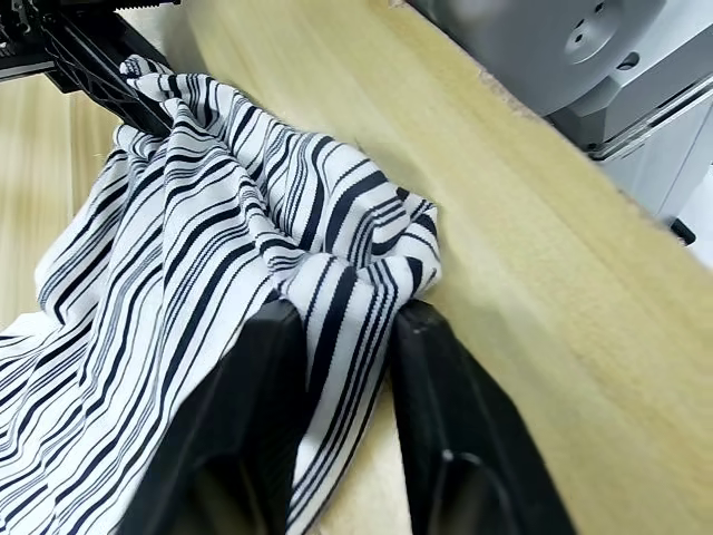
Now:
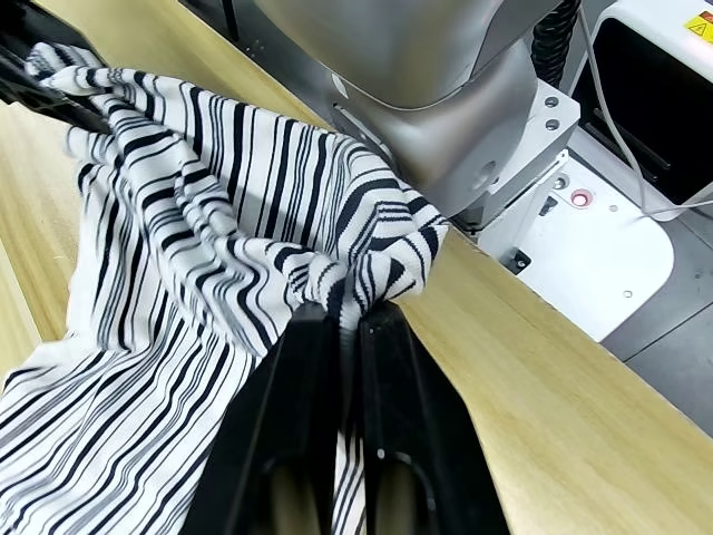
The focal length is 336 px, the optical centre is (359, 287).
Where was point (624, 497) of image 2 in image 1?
out of view
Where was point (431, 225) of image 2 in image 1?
on the gripper
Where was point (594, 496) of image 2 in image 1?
out of view
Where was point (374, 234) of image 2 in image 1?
moved
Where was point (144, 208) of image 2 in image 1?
moved
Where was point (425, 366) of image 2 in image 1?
on the gripper
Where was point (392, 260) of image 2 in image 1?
moved
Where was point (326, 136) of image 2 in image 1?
moved
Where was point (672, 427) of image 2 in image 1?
out of view
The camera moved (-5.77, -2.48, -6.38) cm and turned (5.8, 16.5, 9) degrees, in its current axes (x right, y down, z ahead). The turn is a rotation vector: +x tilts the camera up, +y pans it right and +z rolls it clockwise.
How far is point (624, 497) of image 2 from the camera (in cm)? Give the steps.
In image 1: out of view, so can't triangulate
Depth ≈ 12.8 cm
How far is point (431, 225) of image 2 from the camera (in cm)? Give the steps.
In image 1: it moves with the camera, so can't triangulate
Depth ≈ 9.0 cm
